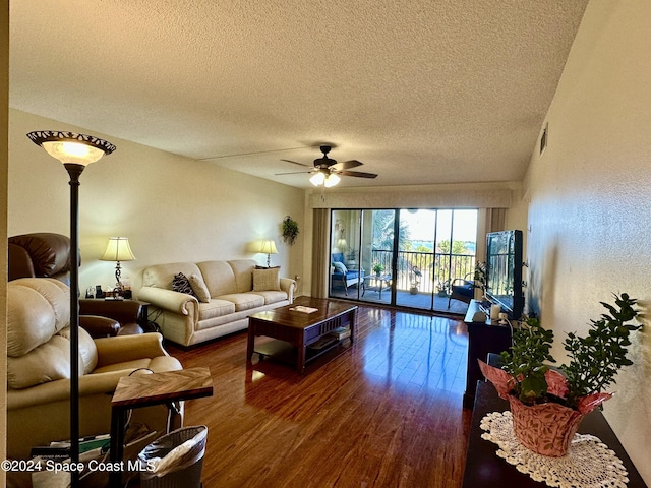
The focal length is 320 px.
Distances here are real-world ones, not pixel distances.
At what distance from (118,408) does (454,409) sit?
2.41m

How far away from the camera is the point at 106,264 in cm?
376

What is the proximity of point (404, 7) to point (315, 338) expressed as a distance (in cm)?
290

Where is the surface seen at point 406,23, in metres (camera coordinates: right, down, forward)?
(0.40, -1.08, 1.55)

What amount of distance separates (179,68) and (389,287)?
17.5 ft

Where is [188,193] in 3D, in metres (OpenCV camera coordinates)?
(-2.01, -0.74, 4.65)

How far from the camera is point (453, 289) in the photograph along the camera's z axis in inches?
212

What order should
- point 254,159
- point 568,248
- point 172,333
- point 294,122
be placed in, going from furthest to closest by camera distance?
point 254,159 → point 172,333 → point 294,122 → point 568,248

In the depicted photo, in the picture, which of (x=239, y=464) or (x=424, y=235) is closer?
(x=239, y=464)

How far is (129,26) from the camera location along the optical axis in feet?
5.50

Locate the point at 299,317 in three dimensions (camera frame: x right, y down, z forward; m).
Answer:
(-0.29, 0.82, 3.53)

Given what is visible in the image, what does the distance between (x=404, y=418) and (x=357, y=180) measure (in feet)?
13.3

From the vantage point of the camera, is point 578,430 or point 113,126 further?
point 113,126

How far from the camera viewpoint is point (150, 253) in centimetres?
421

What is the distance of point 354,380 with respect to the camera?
3.06 m

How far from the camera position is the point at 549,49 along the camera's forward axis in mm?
1715

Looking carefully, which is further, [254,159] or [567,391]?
[254,159]

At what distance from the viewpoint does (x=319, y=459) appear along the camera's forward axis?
1.96m

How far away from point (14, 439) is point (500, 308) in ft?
10.5

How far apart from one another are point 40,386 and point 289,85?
2.29 meters

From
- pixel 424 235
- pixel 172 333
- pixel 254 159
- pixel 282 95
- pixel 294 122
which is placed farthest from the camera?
pixel 424 235

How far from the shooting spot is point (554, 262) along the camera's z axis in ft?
6.34

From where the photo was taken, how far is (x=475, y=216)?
5.58 metres
